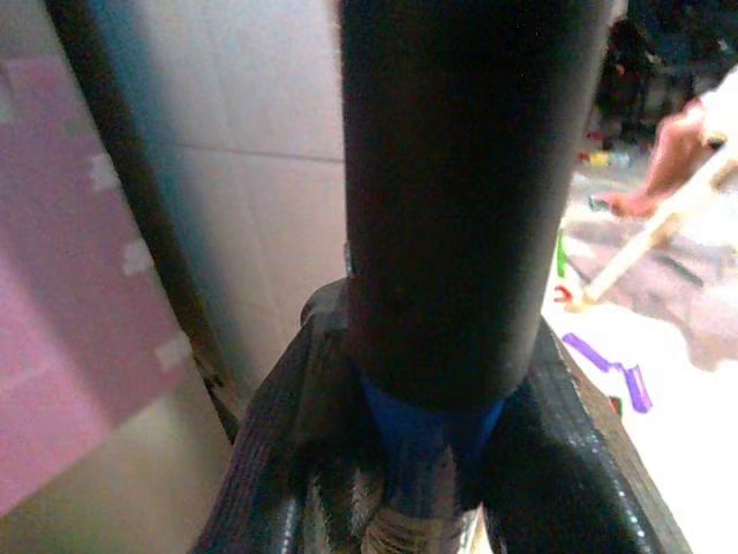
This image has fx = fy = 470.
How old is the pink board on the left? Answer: The photo can't show how old the pink board is.
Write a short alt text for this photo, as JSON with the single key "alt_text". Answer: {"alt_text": "Close-up of a thick black cylinder in front of a cluttered, brightly lit area, with a pink panel on the left"}
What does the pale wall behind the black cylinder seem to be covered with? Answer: It seems to be covered with tiles or smooth panels.
Does the spot at pixel <287, 159> or the blue stick @ <428, 433> sit farther from the camera? Answer: the spot at pixel <287, 159>
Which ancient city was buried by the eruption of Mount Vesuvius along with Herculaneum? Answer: Pompeii
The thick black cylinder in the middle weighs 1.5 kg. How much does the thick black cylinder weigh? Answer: It weighs 1.5 kg.
